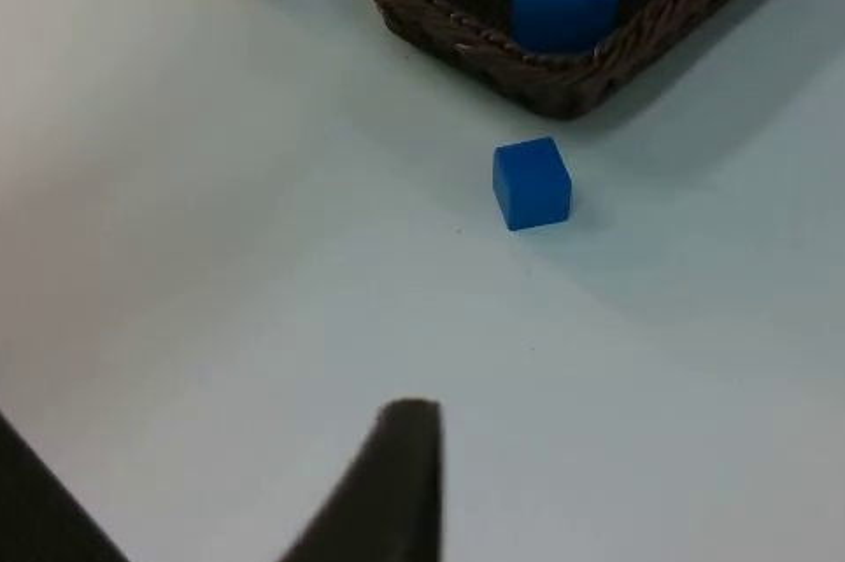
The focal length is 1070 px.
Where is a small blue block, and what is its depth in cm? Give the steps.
Pixel: (528, 170)
Endpoints: (523, 142), (540, 224)
Apparent size = √((540 - 523)² + (224 - 142)²) = 84 px
Actual size ≈ 3.9 cm
Distance = focal length × actual size / apparent size = 1070 × 3.9 / 84 = 49.7 cm
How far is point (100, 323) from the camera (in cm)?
46.9
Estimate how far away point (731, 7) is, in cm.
59.9
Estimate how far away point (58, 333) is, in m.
0.466
